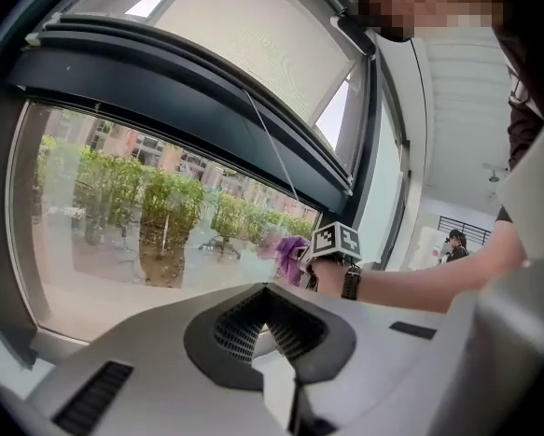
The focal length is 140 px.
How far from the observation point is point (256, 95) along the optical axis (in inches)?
6.74

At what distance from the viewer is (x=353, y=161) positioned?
1.352ft

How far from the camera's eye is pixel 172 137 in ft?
0.596

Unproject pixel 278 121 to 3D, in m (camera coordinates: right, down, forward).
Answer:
(0.012, -0.157, 0.204)

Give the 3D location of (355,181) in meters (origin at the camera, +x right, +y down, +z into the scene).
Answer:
(0.270, -0.117, 0.417)

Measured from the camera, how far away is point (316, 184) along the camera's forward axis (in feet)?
1.074

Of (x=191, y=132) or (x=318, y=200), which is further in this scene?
(x=318, y=200)

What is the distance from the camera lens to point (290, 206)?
0.437m

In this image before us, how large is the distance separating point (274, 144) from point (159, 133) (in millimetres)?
198

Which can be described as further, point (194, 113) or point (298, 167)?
point (298, 167)

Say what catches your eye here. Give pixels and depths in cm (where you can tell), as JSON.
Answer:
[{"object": "pane", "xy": [143, 231]}, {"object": "rolled blind", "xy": [265, 52]}, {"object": "thin pull cord", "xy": [275, 148]}, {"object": "cloth", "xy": [285, 255], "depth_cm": 41.3}]

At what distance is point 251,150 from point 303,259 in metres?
0.245

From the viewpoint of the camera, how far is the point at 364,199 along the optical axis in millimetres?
425

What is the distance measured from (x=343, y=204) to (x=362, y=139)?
0.243 m

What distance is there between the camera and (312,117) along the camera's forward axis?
0.579 meters

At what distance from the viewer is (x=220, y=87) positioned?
140mm

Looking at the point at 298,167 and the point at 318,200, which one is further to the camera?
the point at 318,200

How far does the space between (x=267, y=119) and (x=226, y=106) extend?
6.5cm
